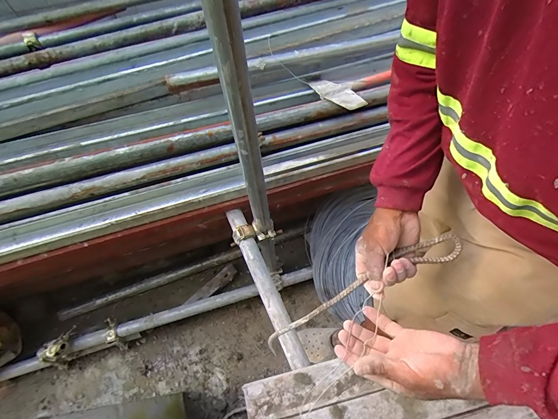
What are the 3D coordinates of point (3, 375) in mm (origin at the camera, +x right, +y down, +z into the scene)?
(-1013, 608, 1086)

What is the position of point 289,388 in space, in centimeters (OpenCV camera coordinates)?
(2.3, 39.0, 64.6)

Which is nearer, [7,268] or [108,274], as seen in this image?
[7,268]

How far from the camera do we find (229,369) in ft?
3.64

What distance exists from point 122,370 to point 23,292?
0.53 metres

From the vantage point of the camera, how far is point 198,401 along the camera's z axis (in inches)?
41.07

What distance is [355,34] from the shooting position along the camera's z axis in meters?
0.98

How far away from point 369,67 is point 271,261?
0.76m

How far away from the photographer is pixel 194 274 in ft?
4.19

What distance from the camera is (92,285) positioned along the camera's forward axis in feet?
3.98

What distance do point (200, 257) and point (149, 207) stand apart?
48.3cm

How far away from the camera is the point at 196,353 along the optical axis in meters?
1.14

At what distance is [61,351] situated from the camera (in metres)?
1.02

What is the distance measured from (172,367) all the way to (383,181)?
108.4 centimetres

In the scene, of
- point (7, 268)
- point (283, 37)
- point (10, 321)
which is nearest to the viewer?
point (7, 268)

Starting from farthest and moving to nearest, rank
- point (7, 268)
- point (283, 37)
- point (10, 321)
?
point (10, 321), point (283, 37), point (7, 268)

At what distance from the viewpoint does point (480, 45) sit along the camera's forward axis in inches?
10.42

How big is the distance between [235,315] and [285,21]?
1135mm

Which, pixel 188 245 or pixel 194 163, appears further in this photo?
pixel 188 245

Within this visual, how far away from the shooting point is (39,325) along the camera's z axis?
1.24 m

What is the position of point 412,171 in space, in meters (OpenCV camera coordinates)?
(0.195, -0.056, 0.431)

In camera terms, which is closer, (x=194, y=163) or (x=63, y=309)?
(x=194, y=163)

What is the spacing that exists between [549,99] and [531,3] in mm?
64
